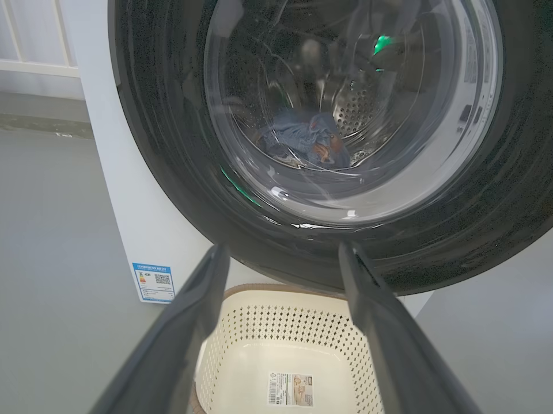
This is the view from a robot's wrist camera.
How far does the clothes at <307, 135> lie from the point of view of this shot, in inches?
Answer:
around 16.8 inches
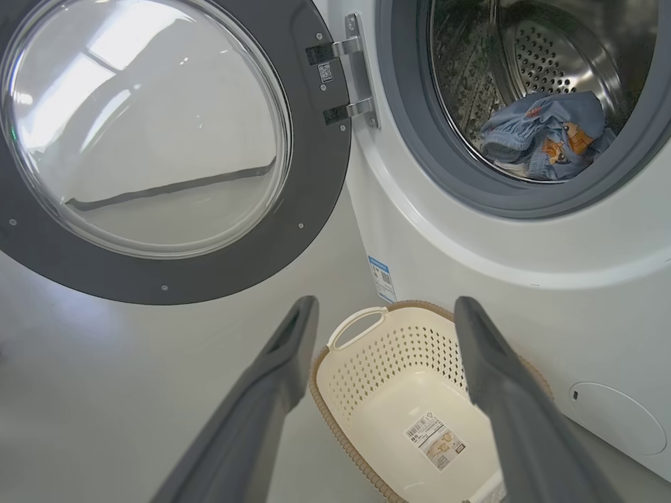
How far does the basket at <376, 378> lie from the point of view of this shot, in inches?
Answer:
around 21.0 inches
